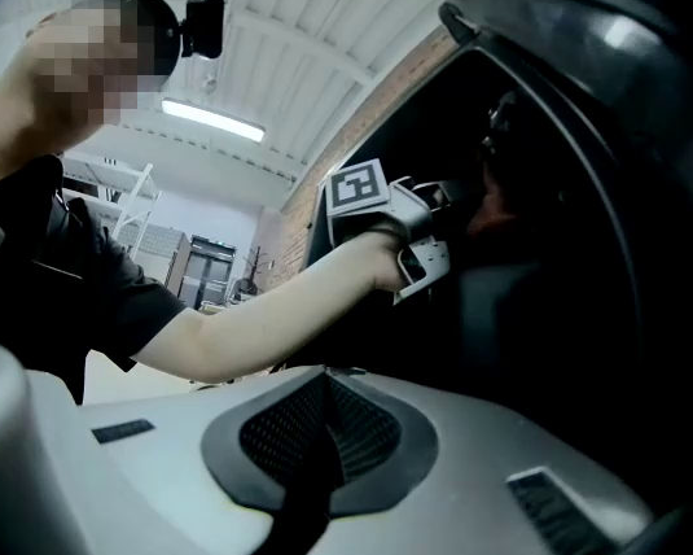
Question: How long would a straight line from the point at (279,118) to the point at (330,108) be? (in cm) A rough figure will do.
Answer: 61 cm

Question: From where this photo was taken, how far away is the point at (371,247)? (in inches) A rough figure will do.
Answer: 8 in

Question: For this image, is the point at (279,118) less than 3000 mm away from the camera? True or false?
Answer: True

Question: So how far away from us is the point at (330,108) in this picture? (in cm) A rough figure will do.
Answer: 163 cm

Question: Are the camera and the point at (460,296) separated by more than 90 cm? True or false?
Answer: False

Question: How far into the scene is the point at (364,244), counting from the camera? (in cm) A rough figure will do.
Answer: 20 cm

